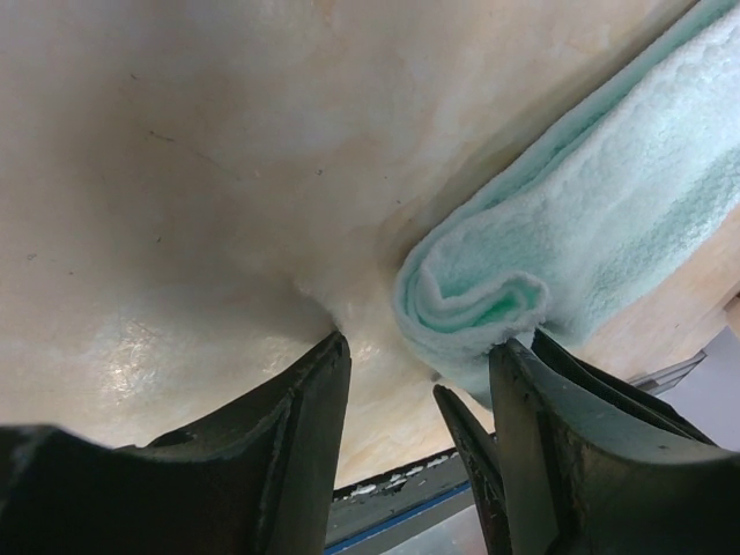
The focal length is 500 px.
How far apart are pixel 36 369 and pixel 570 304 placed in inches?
6.27

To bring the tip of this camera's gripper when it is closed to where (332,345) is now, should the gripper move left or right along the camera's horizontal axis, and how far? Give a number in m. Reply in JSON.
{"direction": "left", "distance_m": 0.023}

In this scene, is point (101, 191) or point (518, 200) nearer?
point (101, 191)

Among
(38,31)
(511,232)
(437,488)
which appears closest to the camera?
(38,31)

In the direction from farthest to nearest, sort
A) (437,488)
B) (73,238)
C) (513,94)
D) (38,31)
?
(437,488) > (513,94) > (73,238) > (38,31)

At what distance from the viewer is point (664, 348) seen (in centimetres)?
48.0

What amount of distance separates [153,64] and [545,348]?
0.135 metres

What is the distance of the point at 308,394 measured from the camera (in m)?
0.097

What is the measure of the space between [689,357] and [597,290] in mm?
578

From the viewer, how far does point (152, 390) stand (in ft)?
0.409

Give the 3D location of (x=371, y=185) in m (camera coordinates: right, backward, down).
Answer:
(0.001, -0.114, -0.021)

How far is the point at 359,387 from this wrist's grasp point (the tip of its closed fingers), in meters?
0.042

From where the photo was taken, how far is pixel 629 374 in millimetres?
465

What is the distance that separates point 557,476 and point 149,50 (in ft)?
0.283

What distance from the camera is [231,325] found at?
0.403 feet

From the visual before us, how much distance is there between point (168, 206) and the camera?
0.304 feet

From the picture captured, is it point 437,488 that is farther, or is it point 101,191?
point 437,488

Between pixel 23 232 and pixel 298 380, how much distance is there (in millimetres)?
53

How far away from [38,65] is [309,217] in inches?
2.14

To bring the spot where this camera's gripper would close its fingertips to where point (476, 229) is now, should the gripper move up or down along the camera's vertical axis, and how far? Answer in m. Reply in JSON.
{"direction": "up", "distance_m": 0.032}

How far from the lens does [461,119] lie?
0.114 meters

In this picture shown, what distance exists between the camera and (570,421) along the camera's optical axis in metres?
0.077

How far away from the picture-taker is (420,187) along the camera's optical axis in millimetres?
123

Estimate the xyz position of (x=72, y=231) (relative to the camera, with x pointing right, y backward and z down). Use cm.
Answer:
(-4.9, -8.7, -0.8)

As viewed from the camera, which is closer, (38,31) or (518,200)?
(38,31)

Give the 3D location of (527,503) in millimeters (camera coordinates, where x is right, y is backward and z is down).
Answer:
(30, -93, 43)

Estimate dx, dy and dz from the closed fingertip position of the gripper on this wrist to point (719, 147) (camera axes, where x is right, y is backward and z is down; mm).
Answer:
(107, -12, -64)
